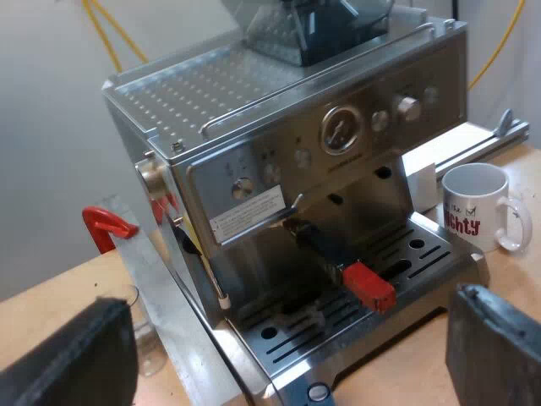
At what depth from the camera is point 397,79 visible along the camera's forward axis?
1.524ft

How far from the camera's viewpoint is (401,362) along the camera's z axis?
1.918 ft

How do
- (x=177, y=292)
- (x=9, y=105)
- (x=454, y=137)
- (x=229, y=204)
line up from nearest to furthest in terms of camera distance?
(x=229, y=204), (x=177, y=292), (x=454, y=137), (x=9, y=105)

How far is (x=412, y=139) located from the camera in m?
0.504

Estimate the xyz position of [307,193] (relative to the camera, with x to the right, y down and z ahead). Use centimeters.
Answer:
(2.7, -2.1, 46.7)

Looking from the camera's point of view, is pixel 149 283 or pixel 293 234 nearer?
pixel 293 234

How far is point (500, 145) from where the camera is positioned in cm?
87.6

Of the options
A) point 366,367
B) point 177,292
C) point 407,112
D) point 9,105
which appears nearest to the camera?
point 407,112

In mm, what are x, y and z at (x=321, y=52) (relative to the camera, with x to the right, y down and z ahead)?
(42, -155, 486)

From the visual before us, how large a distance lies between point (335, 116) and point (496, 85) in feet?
3.975

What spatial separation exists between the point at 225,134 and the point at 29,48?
2.913 feet

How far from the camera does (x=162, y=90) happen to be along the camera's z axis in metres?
0.526

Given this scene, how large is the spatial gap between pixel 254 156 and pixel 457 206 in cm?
35.6

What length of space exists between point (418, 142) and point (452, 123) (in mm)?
44

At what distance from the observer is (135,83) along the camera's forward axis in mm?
563

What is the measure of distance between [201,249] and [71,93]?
0.876m

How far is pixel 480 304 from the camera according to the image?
10.3 cm

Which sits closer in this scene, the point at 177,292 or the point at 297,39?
the point at 297,39

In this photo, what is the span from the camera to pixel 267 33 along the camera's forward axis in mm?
539

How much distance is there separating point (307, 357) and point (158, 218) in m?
0.244

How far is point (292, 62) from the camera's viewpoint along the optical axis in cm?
50.1

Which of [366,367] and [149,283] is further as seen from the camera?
[149,283]

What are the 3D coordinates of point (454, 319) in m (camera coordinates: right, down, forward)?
(0.040, 0.023, 0.115)
